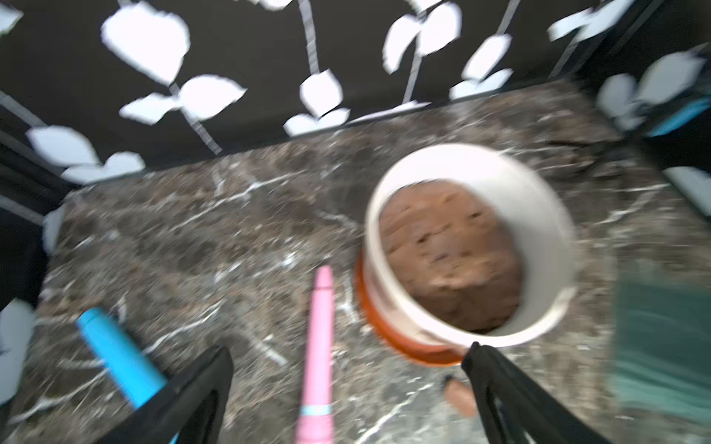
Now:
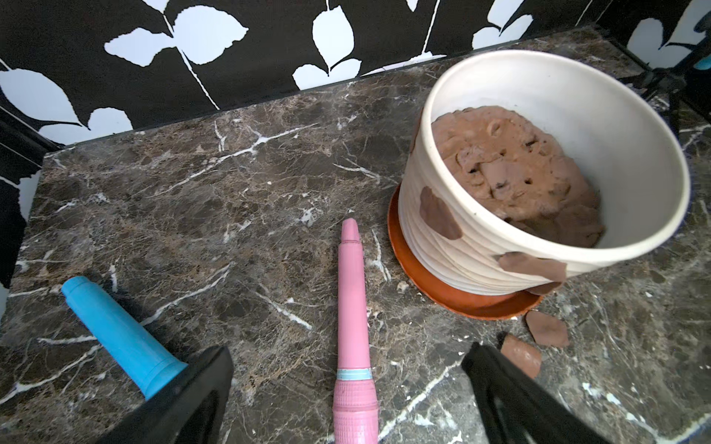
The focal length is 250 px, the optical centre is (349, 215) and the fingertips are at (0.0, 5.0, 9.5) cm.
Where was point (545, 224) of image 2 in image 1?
[475, 293]
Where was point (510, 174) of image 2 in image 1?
[450, 247]
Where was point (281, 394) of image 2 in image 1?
[255, 420]
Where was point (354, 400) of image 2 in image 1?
[312, 432]
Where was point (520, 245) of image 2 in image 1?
[428, 329]
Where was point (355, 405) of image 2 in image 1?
[313, 436]
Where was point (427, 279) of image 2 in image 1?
[385, 326]
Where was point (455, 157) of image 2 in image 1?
[406, 228]
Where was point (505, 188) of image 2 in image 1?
[445, 259]
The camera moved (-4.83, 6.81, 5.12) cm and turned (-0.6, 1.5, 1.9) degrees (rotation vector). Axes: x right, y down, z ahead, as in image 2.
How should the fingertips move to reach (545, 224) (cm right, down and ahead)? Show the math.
Same point in image 1: (475, 293)
Lens distortion: small
Without the rotation = (475, 293) rotated by (0.6, -1.5, -1.9) degrees = (469, 285)
Shift in x = 469 - 545 = -76 px
Pixels from centre = 469 - 349 = 120 px
Depth = (focal length × move right - pixels from centre × move ahead) / shift = (250 × (-4.83) - 120 × 5.12) / (-76) = (-1207.5 - 614.4) / (-76) = -1821.9 / (-76) = 24.0 cm
Right of the camera ≈ 19.0 cm
Down from the camera ≈ 0.8 cm
Offset = (right, down, depth) - fingertips = (19.0, 0.8, 24.0) - (0.0, 5.0, 9.5) = (19.0, -4.2, 14.5) cm
Would the fingertips close on that exact spot? no
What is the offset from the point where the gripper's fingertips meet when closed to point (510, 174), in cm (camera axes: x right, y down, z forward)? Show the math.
Same point in image 1: (450, 247)
Lens distortion: small
Without the rotation = (450, 247) rotated by (0.6, -1.5, -1.9) degrees = (443, 241)
Shift in x = 443 - 510 = -67 px
Pixels from centre = 443 - 349 = 94 px
Depth = (focal length × move right - pixels from centre × move ahead) / shift = (250 × (-4.83) - 94 × 5.12) / (-67) = (-1207.5 - 481.28) / (-67) = -1688.78 / (-67) = 25.2 cm
Right of the camera ≈ 16.3 cm
Down from the camera ≈ -3.8 cm
Offset = (right, down, depth) - fingertips = (16.3, -3.8, 25.2) - (0.0, 5.0, 9.5) = (16.3, -8.8, 15.7) cm
Would the fingertips close on that exact spot? no
